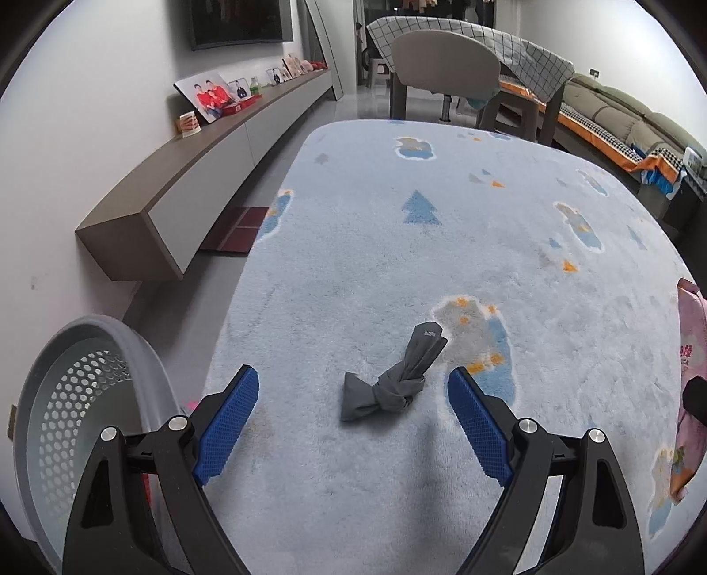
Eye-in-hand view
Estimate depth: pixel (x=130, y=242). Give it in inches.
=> 17.2
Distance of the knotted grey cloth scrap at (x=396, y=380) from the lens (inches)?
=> 4.9
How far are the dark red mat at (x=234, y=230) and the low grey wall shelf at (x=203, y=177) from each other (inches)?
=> 13.8
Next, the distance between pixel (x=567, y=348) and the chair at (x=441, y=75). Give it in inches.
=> 35.0
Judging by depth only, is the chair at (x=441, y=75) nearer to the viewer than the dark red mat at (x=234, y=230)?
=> yes
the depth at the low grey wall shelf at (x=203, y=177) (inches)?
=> 22.4
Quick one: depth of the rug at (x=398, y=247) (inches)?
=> 7.9
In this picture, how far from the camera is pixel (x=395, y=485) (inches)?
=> 4.1
